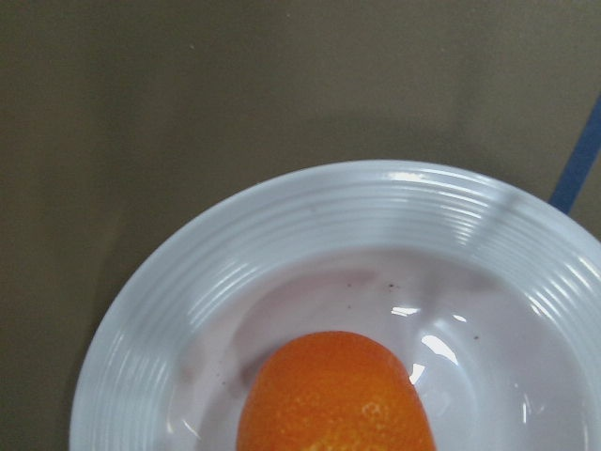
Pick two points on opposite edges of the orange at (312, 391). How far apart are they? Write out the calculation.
Real size ≈ 5.7 cm
Endpoints: (251, 391), (415, 391)
Apparent size = 415 − 251 = 164 px
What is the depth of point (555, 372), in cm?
16.3
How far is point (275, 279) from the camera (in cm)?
15.5
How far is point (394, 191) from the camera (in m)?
0.145
